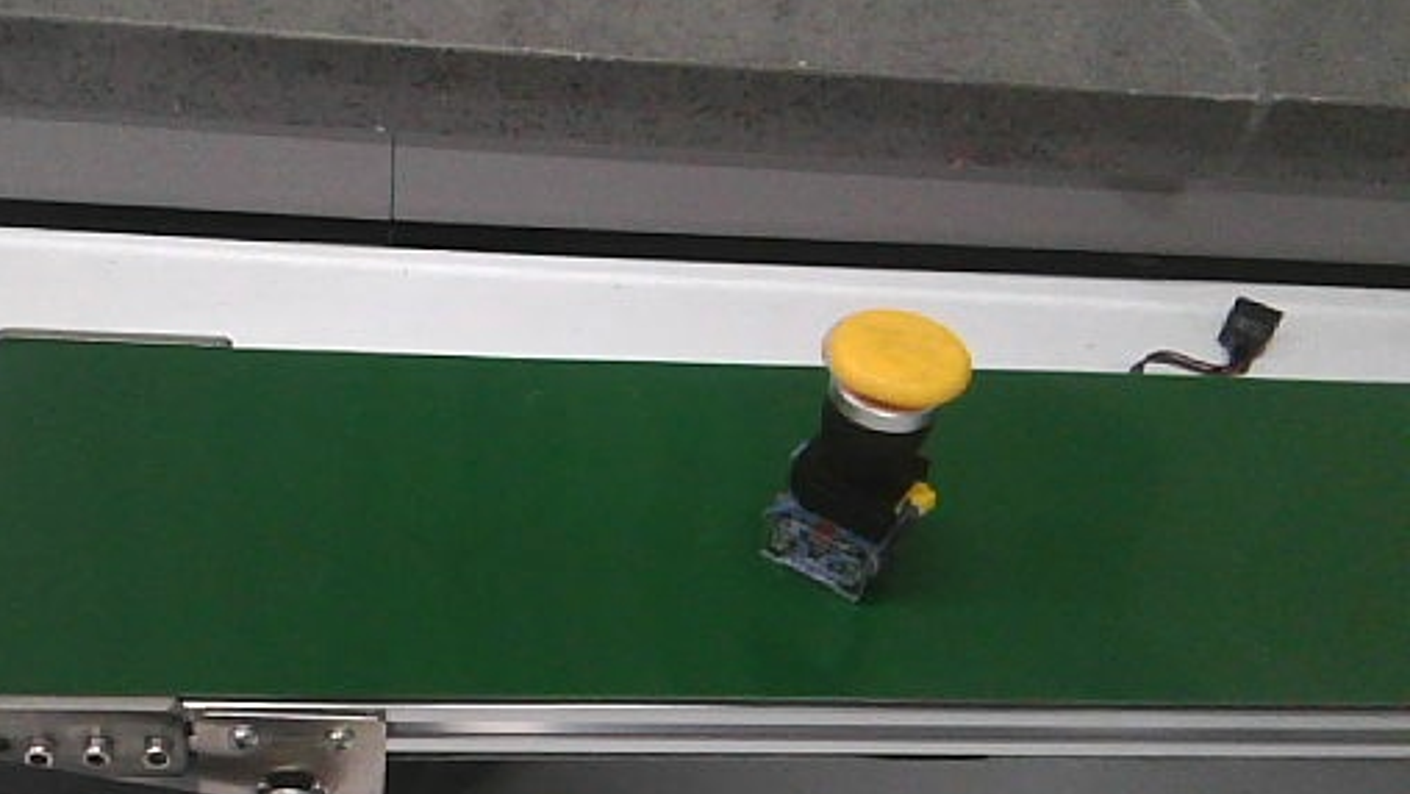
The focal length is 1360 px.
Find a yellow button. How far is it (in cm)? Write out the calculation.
Location: (895, 356)
Endpoints: (825, 359), (970, 359)
Size in pixels = 970 - 825 = 145 px
Physical size ≈ 3.8 cm
Distance = focal length * physical size / size in pixels = 1360 * 3.8 / 145 = 35.6 cm
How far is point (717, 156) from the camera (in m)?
0.60
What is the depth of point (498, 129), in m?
0.59
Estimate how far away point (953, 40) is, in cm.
59.9
